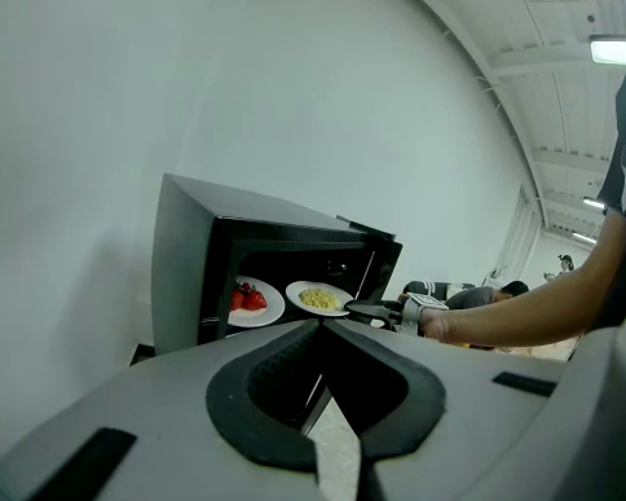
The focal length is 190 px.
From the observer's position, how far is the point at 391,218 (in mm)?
1212

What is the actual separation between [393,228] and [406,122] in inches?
27.63

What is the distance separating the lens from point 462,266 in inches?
72.27

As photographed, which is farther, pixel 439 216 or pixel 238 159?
pixel 439 216

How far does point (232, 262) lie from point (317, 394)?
22.14 inches

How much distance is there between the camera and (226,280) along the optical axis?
18.8 centimetres

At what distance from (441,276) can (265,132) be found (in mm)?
1940

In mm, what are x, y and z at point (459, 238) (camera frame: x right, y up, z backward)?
(1426, 79, -1633)

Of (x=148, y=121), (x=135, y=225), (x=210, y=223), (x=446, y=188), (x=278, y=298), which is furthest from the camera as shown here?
(x=446, y=188)

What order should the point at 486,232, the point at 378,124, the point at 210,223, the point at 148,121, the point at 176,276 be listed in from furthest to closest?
the point at 486,232 → the point at 378,124 → the point at 148,121 → the point at 176,276 → the point at 210,223

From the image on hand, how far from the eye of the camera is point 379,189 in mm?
1095

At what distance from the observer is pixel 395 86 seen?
0.867 m

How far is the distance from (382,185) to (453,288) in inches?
58.31

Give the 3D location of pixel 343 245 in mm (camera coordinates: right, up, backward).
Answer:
(53, 9, -340)

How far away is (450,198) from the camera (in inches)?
54.35

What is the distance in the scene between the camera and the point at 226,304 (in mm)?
200

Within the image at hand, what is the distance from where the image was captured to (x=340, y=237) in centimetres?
32.3

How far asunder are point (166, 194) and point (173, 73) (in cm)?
68.0

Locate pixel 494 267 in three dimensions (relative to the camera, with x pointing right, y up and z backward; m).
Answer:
(2.659, -0.329, -2.267)

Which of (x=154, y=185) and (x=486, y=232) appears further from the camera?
(x=486, y=232)

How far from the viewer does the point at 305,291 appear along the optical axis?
44.2 centimetres

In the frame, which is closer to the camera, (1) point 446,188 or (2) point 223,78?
(2) point 223,78

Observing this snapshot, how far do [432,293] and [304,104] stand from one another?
1.795 meters
